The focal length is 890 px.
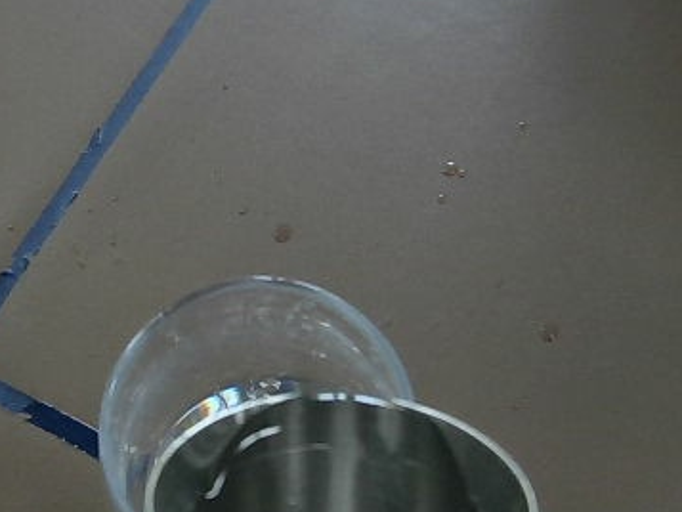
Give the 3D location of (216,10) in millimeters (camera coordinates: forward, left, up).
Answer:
(468, 65, 129)

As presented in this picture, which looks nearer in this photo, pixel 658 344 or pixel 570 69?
pixel 658 344

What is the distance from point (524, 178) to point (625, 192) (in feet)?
0.151

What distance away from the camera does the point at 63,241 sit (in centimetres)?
40.7

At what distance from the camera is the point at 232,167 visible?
427 millimetres

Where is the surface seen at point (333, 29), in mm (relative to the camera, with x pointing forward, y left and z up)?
(464, 4, 116)

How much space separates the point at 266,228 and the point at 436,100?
0.108m

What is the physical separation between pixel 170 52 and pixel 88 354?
0.166 metres

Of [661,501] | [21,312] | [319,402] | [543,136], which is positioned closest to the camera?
[319,402]

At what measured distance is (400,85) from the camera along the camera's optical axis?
1.475 feet

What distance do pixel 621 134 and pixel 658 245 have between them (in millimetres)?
59

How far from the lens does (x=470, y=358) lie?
388 millimetres

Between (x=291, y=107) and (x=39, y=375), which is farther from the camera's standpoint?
(x=291, y=107)

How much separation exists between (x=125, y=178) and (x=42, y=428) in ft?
0.414

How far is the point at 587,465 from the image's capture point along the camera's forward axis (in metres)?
0.369

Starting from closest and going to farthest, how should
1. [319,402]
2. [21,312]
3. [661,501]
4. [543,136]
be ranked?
[319,402] < [661,501] < [21,312] < [543,136]

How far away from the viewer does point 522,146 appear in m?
0.436

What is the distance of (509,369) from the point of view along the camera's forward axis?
386 millimetres

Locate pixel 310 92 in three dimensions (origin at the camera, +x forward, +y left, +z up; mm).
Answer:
(446, 16, 81)

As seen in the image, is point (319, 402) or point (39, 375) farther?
point (39, 375)

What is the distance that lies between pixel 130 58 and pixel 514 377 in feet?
0.812

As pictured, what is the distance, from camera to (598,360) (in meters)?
0.389

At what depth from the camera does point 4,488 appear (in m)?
0.357
